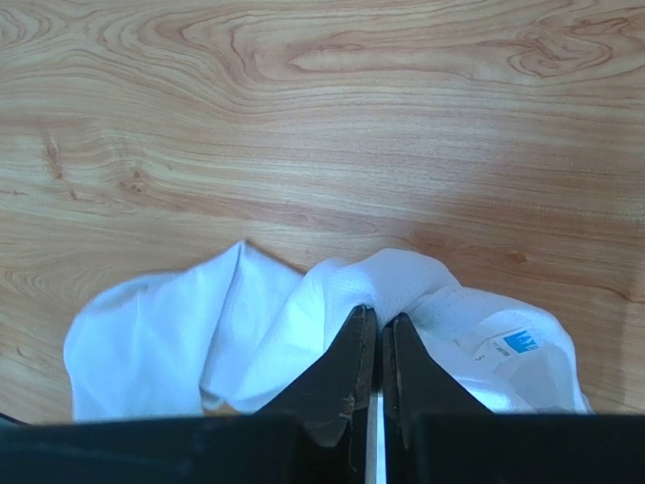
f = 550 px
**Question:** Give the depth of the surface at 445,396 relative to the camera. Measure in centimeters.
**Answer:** approximately 8.4 cm

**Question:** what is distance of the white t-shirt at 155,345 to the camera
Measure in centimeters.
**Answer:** approximately 41.1 cm

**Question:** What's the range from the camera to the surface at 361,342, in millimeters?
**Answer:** approximately 112 mm

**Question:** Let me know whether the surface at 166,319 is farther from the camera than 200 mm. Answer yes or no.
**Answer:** yes

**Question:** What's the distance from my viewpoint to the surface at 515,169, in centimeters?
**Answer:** approximately 26.5 cm

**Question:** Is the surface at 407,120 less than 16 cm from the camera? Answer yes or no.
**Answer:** no

